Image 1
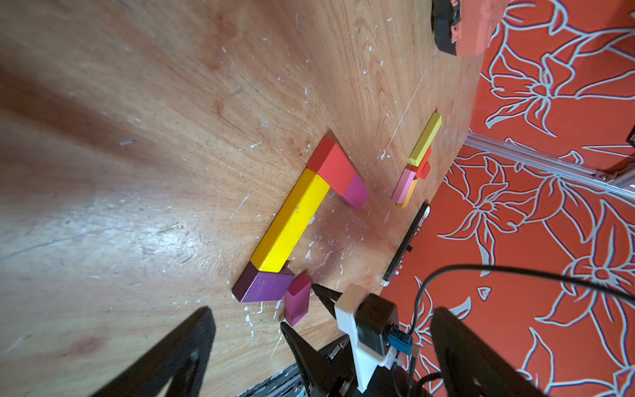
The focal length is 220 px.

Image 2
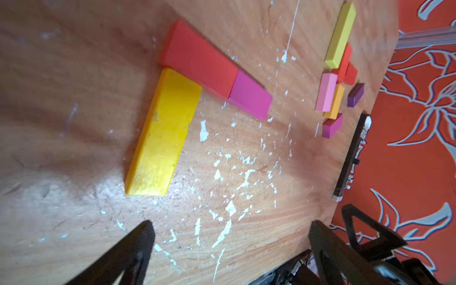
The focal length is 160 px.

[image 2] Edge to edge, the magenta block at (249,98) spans three centimetres.
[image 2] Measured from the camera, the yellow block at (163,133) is twelve centimetres away.
